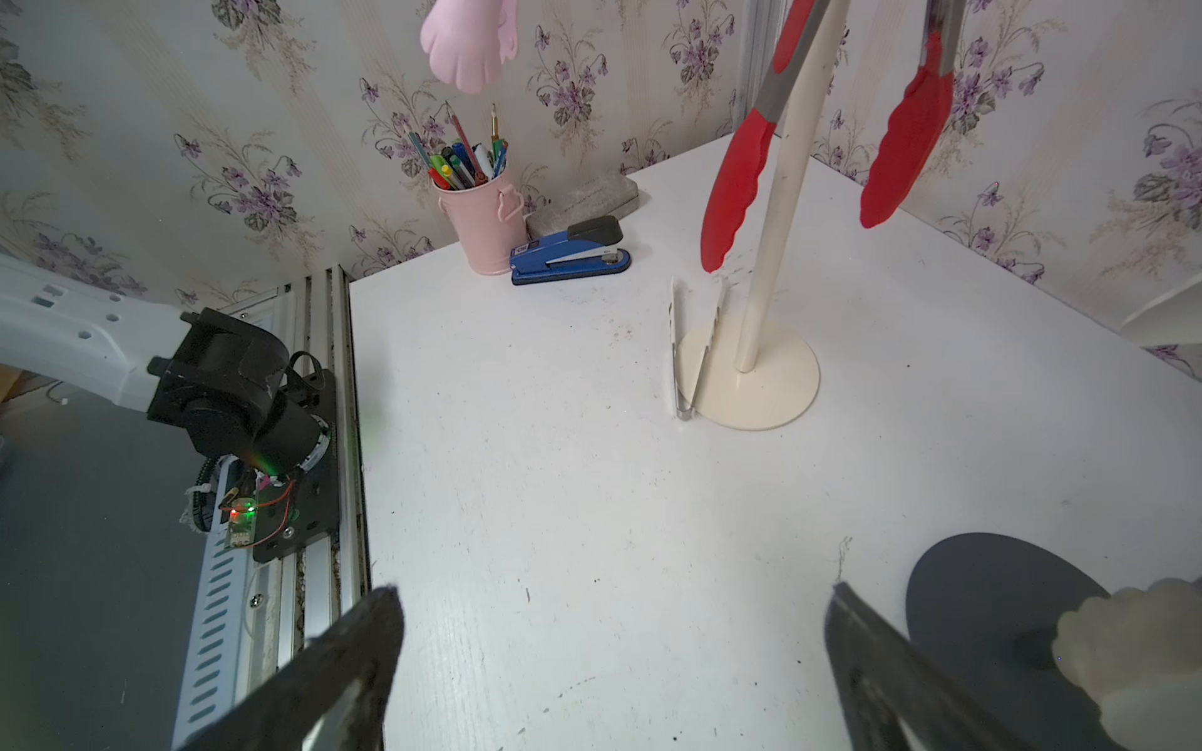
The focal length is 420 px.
[INFO] est. length of the blue stapler near x=536, y=267: 13.4 cm
[INFO] true distance the pink pen cup near x=482, y=209 to the grey block near x=607, y=194: 18.6 cm
[INFO] distance from camera to the grey block near x=607, y=194: 59.9 cm
